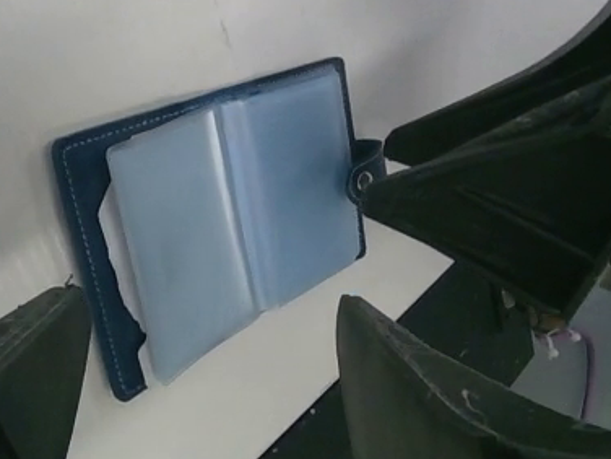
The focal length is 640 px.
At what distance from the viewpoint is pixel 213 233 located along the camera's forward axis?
0.852ft

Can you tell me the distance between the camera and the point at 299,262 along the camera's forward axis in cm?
29.9

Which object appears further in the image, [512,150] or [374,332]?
[512,150]

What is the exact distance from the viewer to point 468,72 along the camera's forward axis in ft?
1.301

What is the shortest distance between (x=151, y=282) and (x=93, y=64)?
0.082 meters

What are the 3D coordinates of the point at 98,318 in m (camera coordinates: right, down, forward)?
(-0.077, 0.033, 0.228)

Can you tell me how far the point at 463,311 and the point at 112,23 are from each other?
0.305 metres

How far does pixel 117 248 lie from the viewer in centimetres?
23.1

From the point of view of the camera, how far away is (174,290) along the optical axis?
24.5 centimetres

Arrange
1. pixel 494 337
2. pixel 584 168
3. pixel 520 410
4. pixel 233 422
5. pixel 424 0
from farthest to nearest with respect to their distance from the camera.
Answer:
pixel 494 337 → pixel 424 0 → pixel 233 422 → pixel 584 168 → pixel 520 410

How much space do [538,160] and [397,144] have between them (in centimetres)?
8.6

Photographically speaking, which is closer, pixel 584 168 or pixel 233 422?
pixel 584 168

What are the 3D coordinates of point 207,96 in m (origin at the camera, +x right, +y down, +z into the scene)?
(-0.040, -0.054, 0.256)

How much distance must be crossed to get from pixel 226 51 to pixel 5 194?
108 mm

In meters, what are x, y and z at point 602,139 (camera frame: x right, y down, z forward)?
(0.091, -0.028, 0.208)

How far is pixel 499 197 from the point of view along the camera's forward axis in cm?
22.8

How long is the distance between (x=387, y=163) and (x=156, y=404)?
17.2cm

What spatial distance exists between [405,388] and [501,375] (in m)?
0.429

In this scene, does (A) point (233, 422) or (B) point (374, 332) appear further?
(A) point (233, 422)

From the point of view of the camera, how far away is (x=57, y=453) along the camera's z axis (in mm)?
123

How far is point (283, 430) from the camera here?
323 millimetres

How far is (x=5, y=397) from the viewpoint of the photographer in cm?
9.3

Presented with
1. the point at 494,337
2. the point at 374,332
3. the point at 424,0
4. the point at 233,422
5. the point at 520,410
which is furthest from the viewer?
the point at 494,337
